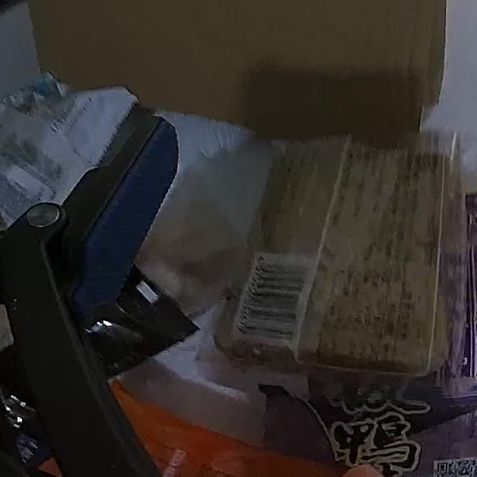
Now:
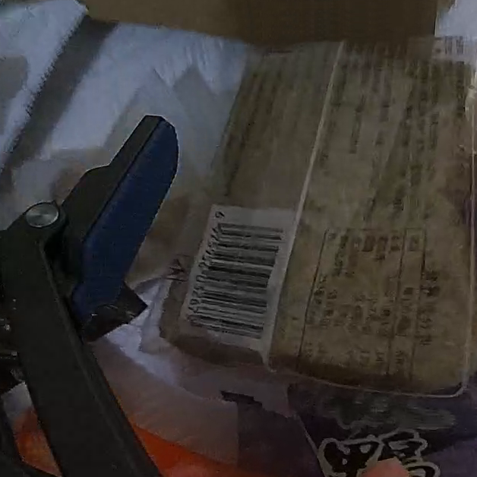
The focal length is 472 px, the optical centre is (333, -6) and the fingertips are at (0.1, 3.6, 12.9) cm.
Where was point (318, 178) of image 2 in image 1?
[331, 234]
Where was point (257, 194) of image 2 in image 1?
[288, 244]
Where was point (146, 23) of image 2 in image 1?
[185, 111]
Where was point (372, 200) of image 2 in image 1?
[370, 248]
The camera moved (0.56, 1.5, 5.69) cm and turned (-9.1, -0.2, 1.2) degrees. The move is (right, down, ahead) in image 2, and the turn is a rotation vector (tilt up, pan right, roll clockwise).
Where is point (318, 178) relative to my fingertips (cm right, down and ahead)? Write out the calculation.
Match in image 1: (331, 234)
Lens distortion: too large to triangulate
Estimated depth ≈ 11.6 cm
Right of the camera ≈ -0.4 cm
Down from the camera ≈ 4.8 cm
From the fingertips = (right, down, depth) - fingertips = (-0.4, 4.8, 11.6) - (0.1, 3.6, 12.9) = (-0.5, 1.2, -1.3) cm
Is that point where the fingertips would close? yes
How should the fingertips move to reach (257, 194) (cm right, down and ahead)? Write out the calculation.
Match in image 1: (288, 244)
Lens distortion: large, but it mostly cancels out here
With the camera's turn undone = (288, 244) rotated by (9.1, 0.2, -1.2) degrees = (297, 155)
Shift in x = 297 - 257 = 40 px
Pixels from centre = 297 - 333 = -36 px
Depth = (focal length * move right - pixels from centre * move ahead) / shift = (472 * 0.56 - (-36) * 5.69) / 40 = (264.32 - (-204.84)) / 40 = 469.16 / 40 = 11.7 cm
Right of the camera ≈ -2.1 cm
Down from the camera ≈ 5.4 cm
From the fingertips = (right, down, depth) - fingertips = (-2.1, 5.4, 11.7) - (0.1, 3.6, 12.9) = (-2.2, 1.8, -1.2) cm
Is that point where the fingertips would close? maybe
